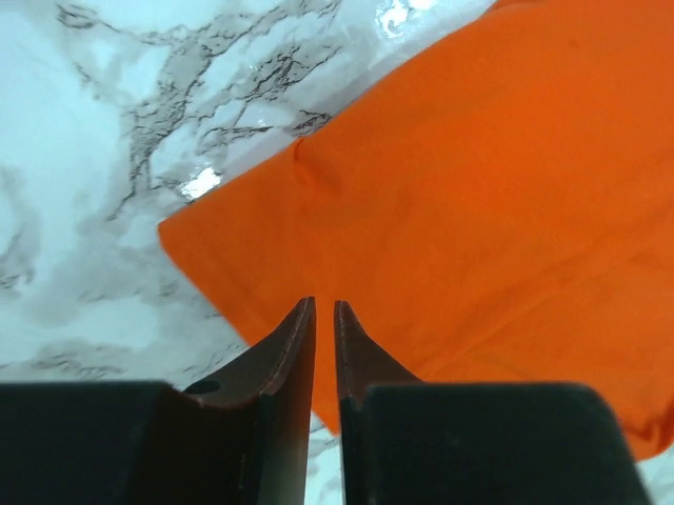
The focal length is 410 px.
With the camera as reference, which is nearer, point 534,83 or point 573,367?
point 534,83

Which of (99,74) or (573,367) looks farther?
(573,367)

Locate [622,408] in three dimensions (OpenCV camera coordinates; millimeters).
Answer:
(176, 94, 254)

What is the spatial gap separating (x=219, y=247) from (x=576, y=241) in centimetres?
17.6

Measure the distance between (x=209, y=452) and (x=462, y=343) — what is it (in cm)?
20.1

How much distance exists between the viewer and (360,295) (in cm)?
20.7

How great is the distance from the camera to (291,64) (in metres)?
0.171

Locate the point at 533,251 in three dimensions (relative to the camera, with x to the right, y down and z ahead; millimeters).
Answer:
(98, -3, 207)

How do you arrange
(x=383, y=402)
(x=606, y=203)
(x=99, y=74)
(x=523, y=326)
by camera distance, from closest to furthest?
(x=383, y=402), (x=99, y=74), (x=606, y=203), (x=523, y=326)

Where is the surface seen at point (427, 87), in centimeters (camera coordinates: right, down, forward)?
(3.7, -7.2, 17.4)

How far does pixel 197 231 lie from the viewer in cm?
18.7

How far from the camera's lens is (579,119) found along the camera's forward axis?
0.187 metres

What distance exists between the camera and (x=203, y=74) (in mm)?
169

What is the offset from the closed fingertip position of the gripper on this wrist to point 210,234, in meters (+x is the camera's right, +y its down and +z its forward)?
(-0.053, -0.029, 0.038)

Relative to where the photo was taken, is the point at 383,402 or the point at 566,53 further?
the point at 566,53

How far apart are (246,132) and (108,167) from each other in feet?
0.203

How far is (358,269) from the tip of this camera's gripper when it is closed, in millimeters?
56

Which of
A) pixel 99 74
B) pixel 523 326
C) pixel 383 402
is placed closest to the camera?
pixel 383 402

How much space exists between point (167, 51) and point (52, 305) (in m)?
0.131

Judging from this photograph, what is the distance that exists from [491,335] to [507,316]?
0.044 feet

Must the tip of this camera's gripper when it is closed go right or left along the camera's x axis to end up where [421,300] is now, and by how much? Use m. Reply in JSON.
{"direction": "right", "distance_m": 0.048}

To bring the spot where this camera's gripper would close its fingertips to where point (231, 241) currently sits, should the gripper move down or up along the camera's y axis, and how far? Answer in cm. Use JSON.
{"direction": "up", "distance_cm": 2.6}

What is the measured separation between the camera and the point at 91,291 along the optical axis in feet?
0.645

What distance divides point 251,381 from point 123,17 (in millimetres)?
158

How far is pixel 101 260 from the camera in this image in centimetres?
19.2

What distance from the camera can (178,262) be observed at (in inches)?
7.59

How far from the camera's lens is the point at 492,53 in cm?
17.1
